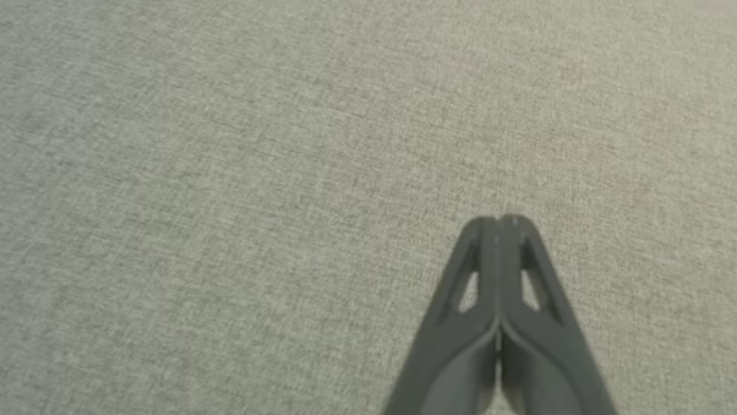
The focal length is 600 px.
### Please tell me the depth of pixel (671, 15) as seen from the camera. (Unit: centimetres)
30.8

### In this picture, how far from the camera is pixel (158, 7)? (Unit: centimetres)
24.3

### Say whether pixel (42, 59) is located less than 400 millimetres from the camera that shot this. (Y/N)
Y

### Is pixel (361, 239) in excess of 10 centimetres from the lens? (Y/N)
Y

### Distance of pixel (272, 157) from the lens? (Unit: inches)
7.8

